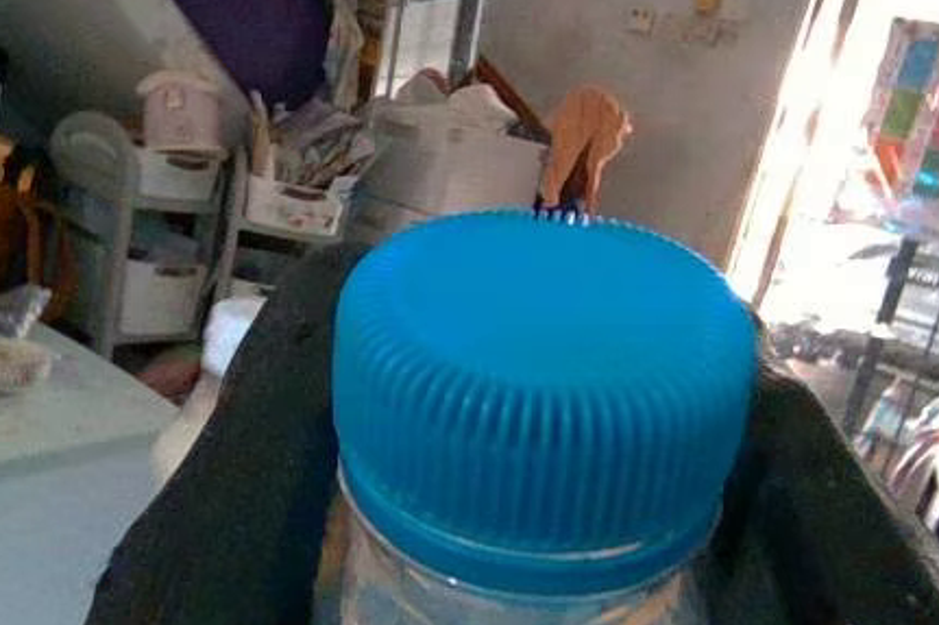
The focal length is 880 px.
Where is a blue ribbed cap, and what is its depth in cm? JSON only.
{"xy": [545, 380], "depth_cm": 6.0}
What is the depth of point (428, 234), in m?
0.07
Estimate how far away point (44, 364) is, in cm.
116.0
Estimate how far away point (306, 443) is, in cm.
6.4
